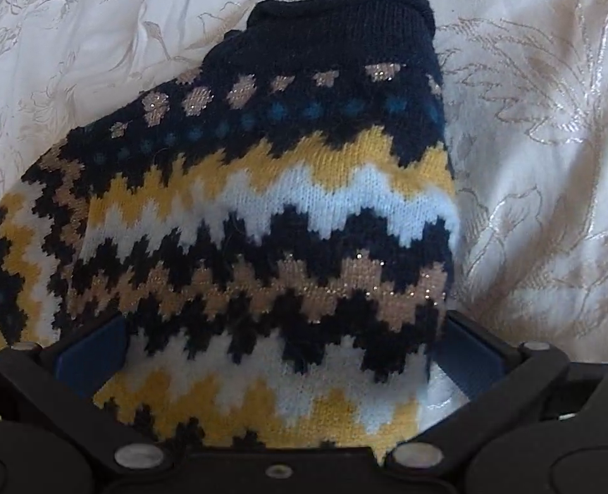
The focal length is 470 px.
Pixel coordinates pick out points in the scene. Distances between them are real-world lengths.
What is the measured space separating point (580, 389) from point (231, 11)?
21.8 centimetres

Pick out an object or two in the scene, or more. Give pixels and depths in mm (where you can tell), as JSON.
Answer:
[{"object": "navy collar", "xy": [339, 16]}, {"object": "embroidered bedspread", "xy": [592, 47], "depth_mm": 115}, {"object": "sweater", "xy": [276, 206]}]

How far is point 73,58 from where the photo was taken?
1.047ft

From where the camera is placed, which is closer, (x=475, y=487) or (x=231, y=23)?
(x=475, y=487)

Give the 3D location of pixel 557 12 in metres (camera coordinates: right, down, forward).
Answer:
(0.085, -0.074, 0.124)

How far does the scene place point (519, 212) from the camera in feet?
0.401

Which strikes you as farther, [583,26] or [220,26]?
[220,26]

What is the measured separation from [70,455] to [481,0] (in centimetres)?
17.4

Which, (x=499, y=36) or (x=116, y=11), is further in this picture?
(x=116, y=11)

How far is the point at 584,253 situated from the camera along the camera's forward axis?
0.359ft

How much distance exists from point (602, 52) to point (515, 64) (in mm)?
30

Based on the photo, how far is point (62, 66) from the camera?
0.329 m

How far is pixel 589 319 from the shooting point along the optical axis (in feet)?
0.352

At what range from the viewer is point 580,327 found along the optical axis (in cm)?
10.8

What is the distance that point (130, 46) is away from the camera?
253 millimetres

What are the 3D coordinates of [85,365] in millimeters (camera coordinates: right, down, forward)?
(-53, 30, 105)

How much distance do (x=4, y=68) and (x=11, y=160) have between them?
17.5cm

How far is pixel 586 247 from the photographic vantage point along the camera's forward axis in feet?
0.359
